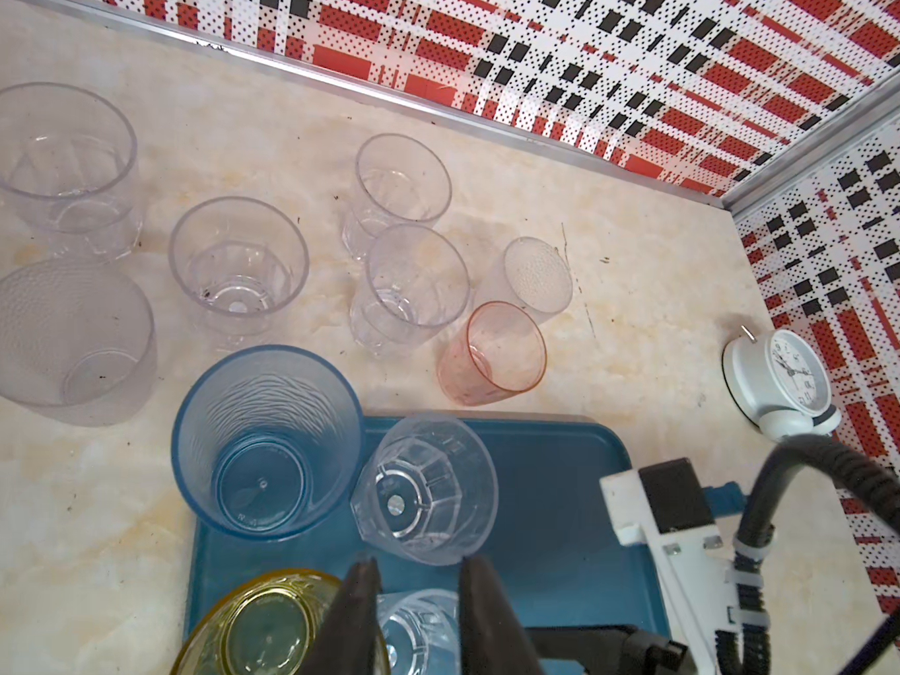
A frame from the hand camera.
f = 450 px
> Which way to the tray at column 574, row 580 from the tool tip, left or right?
right
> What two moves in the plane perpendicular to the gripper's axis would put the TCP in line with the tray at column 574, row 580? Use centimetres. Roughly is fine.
14 right, then 27 down
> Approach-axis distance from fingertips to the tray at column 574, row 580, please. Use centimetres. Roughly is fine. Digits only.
19
